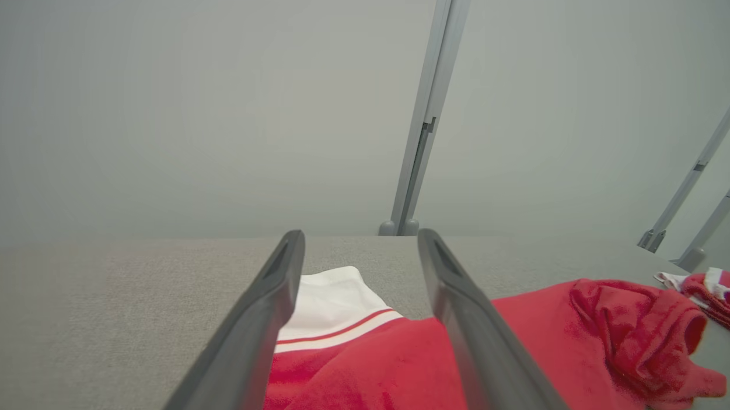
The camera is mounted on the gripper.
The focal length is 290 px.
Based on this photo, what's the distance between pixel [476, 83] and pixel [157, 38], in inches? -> 24.1 in
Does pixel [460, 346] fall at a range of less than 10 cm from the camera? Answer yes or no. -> yes
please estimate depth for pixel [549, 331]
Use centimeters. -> 20.7 cm
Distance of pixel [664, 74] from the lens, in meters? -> 0.719 m
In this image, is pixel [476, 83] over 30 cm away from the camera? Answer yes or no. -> yes
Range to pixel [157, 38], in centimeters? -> 47.0 cm
